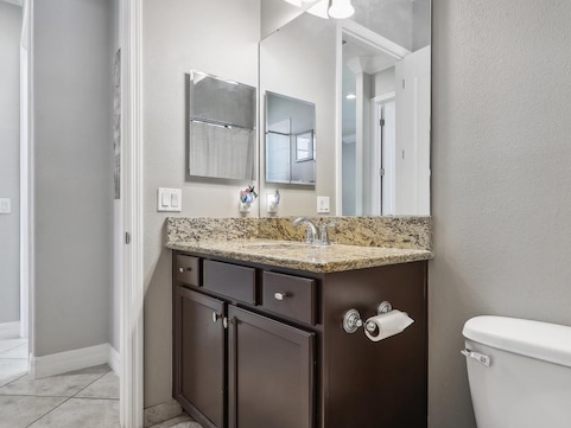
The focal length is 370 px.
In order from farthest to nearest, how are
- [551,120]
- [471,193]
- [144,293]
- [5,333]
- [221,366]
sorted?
[5,333], [144,293], [221,366], [471,193], [551,120]

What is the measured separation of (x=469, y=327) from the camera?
1.01 m

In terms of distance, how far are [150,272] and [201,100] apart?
2.96 ft

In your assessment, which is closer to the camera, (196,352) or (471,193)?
(471,193)

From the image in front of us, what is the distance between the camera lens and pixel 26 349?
2.87 metres

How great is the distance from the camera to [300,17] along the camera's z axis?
1.96 m

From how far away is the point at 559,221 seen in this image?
993 millimetres

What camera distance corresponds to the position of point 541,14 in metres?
1.04

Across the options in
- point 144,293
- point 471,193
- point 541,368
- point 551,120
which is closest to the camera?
point 541,368

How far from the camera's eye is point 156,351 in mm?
1835

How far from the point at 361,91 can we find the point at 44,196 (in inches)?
81.0

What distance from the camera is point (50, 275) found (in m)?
2.48

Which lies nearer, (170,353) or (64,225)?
(170,353)

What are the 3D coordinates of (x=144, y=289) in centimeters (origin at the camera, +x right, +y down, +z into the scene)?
(-66, 36, 180)

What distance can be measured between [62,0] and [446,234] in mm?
2738

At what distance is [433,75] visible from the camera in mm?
1323

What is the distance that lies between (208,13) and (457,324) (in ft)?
6.29

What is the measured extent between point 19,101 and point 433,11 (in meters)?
3.27

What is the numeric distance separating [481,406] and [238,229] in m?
1.41

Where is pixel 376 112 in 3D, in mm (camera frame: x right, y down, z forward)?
(396, -437, 1562)

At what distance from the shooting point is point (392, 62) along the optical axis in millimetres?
1478

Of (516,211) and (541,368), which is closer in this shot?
(541,368)

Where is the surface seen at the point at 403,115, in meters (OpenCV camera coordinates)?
(0.47, -0.39, 1.44)
